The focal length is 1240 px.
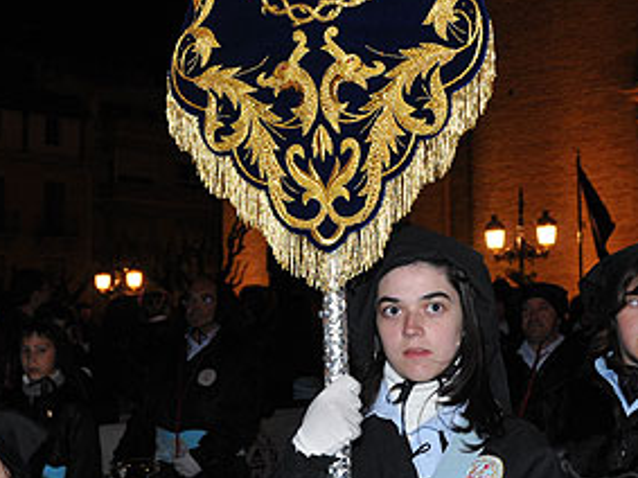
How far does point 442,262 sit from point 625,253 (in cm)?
149

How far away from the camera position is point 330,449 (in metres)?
2.77

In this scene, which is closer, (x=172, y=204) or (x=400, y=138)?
(x=400, y=138)

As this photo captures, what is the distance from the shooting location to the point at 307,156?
3246 mm

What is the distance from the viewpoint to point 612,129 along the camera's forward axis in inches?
922

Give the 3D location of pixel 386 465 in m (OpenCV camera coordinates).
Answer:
(0.16, 0.54, 2.96)

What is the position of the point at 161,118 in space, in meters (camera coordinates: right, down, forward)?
(-6.26, -4.79, 49.21)

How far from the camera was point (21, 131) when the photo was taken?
44.2 m

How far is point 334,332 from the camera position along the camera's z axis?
3.01m

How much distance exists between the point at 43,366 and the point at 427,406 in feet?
14.4

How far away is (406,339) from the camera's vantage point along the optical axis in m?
2.97

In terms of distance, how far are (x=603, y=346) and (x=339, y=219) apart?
161cm

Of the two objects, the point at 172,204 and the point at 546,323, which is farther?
the point at 172,204

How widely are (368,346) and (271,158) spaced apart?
0.56 m

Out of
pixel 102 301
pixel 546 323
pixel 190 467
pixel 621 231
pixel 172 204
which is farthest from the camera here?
pixel 172 204

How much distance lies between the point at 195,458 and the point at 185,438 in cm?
15

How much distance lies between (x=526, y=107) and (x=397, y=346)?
22167 mm

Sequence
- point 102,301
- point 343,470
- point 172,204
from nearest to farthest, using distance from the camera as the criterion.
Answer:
point 343,470, point 102,301, point 172,204

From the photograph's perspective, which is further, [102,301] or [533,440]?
[102,301]

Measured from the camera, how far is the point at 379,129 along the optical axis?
3.18 meters

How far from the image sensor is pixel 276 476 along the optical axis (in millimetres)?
2989

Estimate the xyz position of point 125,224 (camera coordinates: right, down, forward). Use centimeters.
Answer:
(-740, -57, 4741)

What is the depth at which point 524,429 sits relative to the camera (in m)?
2.97
